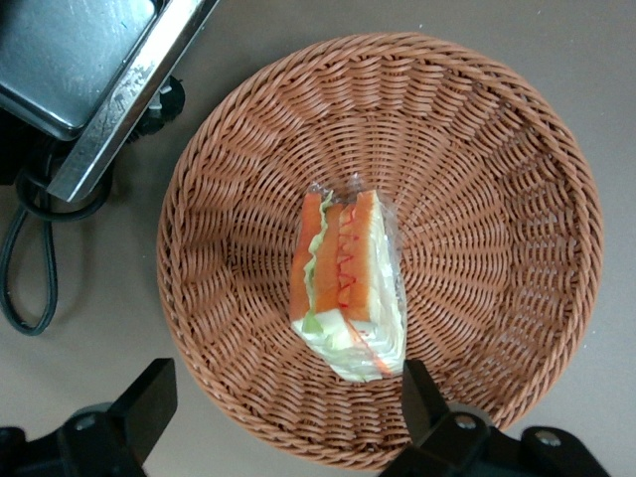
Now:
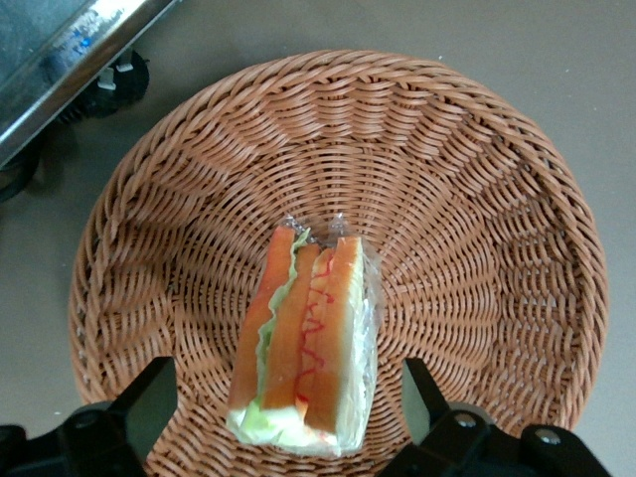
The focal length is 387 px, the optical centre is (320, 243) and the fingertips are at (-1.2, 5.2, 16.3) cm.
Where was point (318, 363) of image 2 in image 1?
[351, 280]
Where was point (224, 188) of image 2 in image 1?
[258, 171]
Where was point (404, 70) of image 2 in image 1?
[387, 44]
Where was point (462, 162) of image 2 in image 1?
[453, 112]
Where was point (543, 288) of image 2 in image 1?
[543, 208]
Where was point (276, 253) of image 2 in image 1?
[309, 214]
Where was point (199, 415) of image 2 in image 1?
[269, 361]
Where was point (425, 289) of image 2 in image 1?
[440, 227]
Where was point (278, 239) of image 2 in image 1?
[308, 203]
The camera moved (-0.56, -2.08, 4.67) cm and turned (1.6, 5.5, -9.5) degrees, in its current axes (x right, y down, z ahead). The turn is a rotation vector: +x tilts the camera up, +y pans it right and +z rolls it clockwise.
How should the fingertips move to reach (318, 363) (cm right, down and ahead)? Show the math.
In image 1: (351, 280)
Lens distortion: small
With the camera's turn undone = (351, 280) rotated by (-1.6, -5.5, 9.5) degrees = (307, 292)
Parallax in y = 292 - 363 = -71 px
Pixels from centre = 292 - 243 = 49 px
Depth = (focal length * move down - pixels from centre * move ahead) / parallax = (387 * (-2.08) - 49 * 4.67) / (-71) = (-804.96 - 228.83) / (-71) = -1033.79 / (-71) = 14.6 cm
Right of the camera = (x - centre x) * depth / focal length = (318 - 320) * 14.6 / 387 = -0.1 cm
Down from the camera = (y - centre y) * depth / focal length = (363 - 243) * 14.6 / 387 = 4.5 cm
Offset = (right, down, depth) - fingertips = (-0.1, 4.5, 14.6) - (-1.2, 5.2, 16.3) = (1.1, -0.7, -1.7) cm
Between the fingers? maybe
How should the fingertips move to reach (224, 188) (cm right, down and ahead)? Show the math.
In image 1: (258, 171)
Lens distortion: small
With the camera's turn undone = (258, 171) rotated by (-1.6, -5.5, 9.5) degrees = (232, 168)
Parallax in y = 168 - 188 = -20 px
Pixels from centre = 168 - 243 = -75 px
Depth = (focal length * move down - pixels from centre * move ahead) / parallax = (387 * (-2.08) - (-75) * 4.67) / (-20) = (-804.96 - (-350.25)) / (-20) = -454.71 / (-20) = 22.7 cm
Right of the camera = (x - centre x) * depth / focal length = (224 - 320) * 22.7 / 387 = -5.6 cm
Down from the camera = (y - centre y) * depth / focal length = (188 - 243) * 22.7 / 387 = -3.2 cm
Offset = (right, down, depth) - fingertips = (-5.6, -3.2, 22.7) - (-1.2, 5.2, 16.3) = (-4.4, -8.4, 6.4) cm
Between the fingers? no
